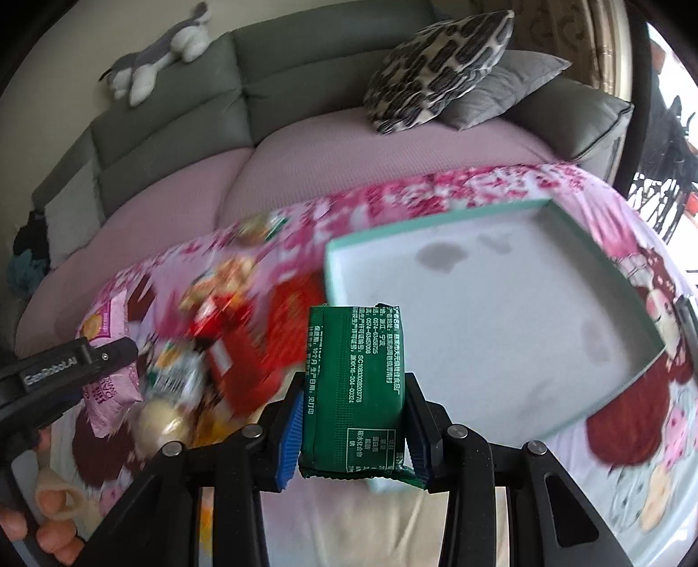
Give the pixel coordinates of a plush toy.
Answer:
[159, 51]

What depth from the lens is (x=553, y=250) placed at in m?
0.247

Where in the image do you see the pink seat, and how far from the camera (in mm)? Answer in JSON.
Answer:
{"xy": [346, 162], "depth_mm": 455}

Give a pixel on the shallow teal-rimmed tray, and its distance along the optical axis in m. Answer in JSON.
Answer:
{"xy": [435, 229], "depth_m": 0.282}

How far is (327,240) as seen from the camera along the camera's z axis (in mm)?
323

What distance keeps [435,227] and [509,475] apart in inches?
10.10

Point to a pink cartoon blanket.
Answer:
(635, 256)

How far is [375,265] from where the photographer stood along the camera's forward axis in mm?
279

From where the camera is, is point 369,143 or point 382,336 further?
point 369,143

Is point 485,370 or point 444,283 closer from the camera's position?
point 485,370

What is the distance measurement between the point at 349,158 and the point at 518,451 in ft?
1.604

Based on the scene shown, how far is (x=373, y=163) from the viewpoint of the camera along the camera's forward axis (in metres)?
0.438

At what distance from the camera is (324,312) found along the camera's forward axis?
0.116 meters

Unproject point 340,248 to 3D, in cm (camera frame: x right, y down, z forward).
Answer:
(-0.9, -3.5, 27.8)

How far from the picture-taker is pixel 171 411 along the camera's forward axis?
18.1cm

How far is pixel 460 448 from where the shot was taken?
64 mm

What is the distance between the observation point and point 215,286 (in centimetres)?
26.5

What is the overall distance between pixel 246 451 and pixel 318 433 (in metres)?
0.034

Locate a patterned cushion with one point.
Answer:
(440, 55)

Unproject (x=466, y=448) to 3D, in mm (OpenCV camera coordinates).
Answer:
(34, 46, 63)

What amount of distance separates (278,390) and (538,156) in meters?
0.601

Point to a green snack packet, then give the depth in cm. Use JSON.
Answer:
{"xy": [355, 376], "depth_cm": 10.0}
